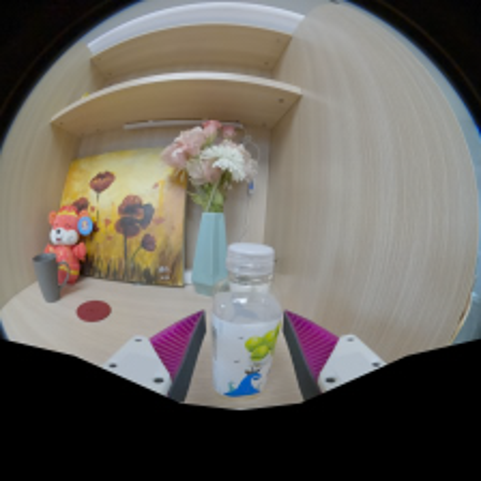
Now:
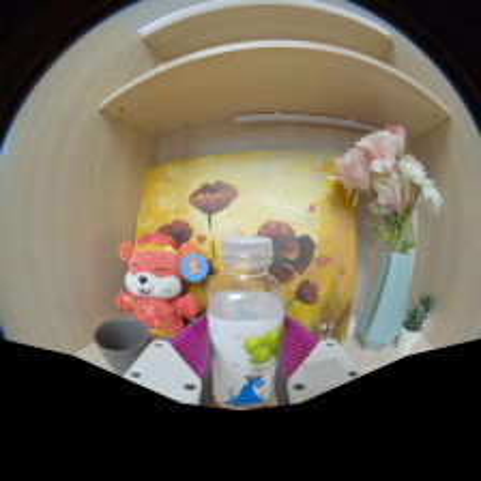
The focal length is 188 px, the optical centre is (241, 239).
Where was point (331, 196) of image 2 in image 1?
[170, 176]
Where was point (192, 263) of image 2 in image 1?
[84, 222]
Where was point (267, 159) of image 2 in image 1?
[136, 155]
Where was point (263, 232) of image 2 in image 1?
[124, 203]
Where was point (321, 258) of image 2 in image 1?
[157, 219]
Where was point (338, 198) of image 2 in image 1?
[174, 178]
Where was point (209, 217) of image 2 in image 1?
[97, 195]
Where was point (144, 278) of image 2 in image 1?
[59, 230]
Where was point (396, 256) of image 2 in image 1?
[206, 214]
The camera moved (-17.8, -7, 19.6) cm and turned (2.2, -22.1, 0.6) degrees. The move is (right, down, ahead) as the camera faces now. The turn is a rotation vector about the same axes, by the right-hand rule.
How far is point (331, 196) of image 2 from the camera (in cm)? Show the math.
Same point in image 1: (170, 176)
Lens distortion: too large to triangulate
Estimated depth ≈ 32.8 cm
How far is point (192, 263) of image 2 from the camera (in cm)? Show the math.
Same point in image 1: (84, 222)
Lens distortion: too large to triangulate
Estimated depth ≈ 32.9 cm
